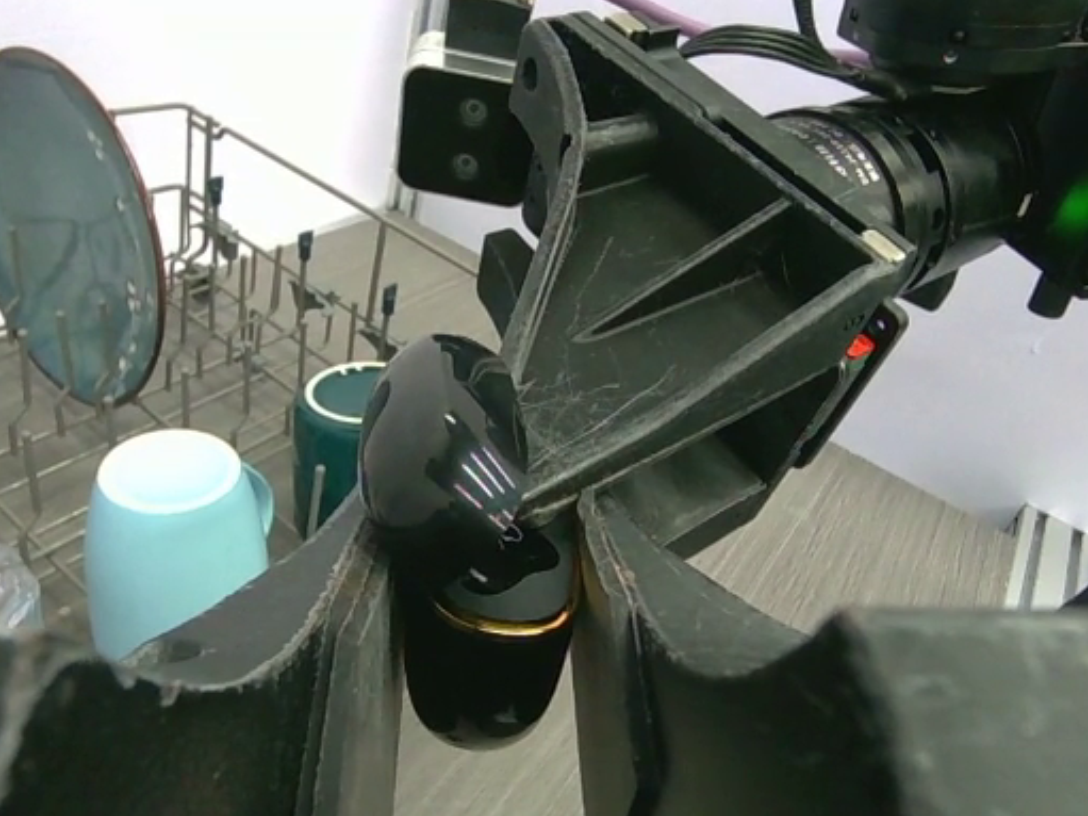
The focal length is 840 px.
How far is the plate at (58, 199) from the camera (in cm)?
46.5
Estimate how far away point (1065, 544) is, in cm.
69.4
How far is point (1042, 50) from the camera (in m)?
0.194
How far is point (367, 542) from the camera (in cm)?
10.9
